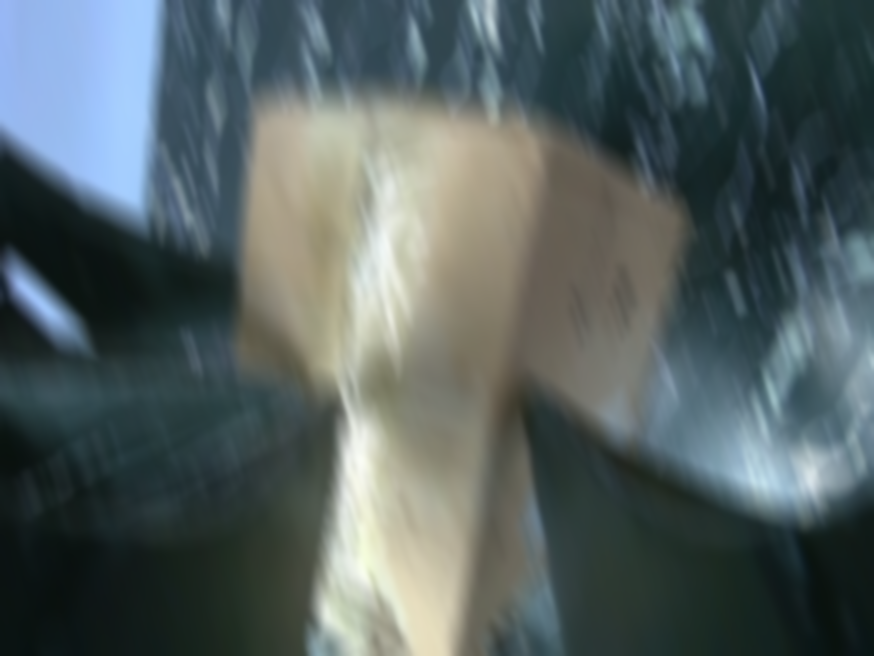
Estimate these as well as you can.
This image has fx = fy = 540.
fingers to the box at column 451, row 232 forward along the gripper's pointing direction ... 2.2 centimetres
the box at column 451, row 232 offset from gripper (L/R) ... right 0.4 centimetres
